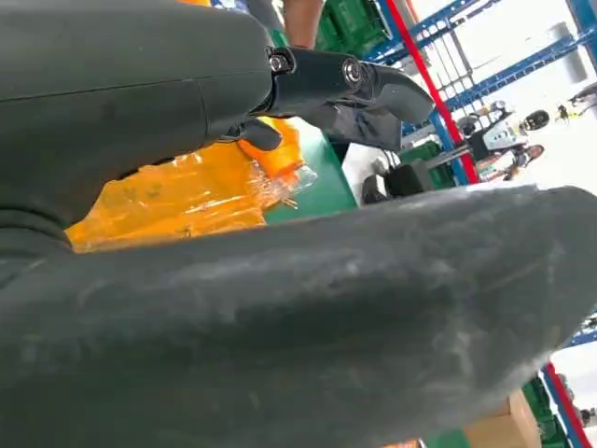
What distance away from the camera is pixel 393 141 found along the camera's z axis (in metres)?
0.849

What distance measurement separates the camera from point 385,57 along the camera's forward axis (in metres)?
2.526

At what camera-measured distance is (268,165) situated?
0.477 meters

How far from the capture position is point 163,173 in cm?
39.3

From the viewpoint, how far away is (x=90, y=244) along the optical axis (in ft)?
0.994
